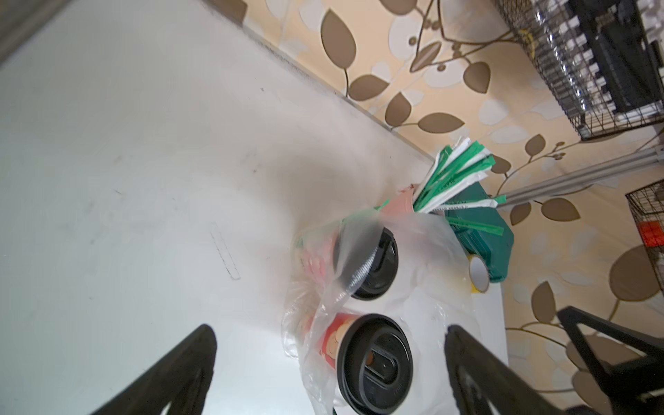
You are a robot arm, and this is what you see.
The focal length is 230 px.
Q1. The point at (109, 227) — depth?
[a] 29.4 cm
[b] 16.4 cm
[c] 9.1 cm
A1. a

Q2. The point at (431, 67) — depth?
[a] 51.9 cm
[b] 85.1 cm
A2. a

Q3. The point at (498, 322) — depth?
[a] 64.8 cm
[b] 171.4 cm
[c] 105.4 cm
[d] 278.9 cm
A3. a

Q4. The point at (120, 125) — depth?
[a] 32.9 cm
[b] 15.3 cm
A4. a

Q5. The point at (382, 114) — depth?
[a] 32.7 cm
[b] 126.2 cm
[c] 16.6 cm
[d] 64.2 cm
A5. d

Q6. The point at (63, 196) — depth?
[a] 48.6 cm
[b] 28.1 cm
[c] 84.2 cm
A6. b

